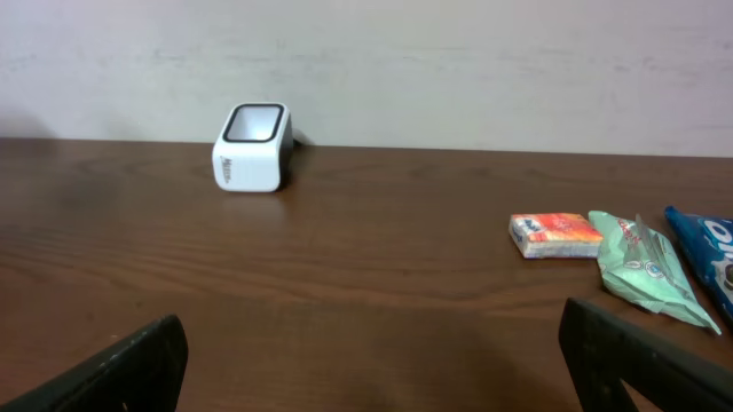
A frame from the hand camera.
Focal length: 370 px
Compared with point x=643, y=56, is point x=411, y=333 closer to the camera? Answer in JSON. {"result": true}
At what distance from the camera does point x=244, y=311 appear? Answer in m. Answer in JSON. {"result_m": 0.318}
Give the depth of point x=435, y=268 relative to the camera. Answer in m. Answer in JSON. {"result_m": 0.361}
Say the depth of point x=392, y=25. Answer in m. Answer in JSON. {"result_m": 0.514}
Point x=328, y=277 and point x=519, y=81: which is further from the camera? Answer in JSON. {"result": "point x=519, y=81"}
Please determine how far apart point x=328, y=277 and point x=519, y=81 are. Answer in m. Answer in JSON. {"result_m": 0.400}
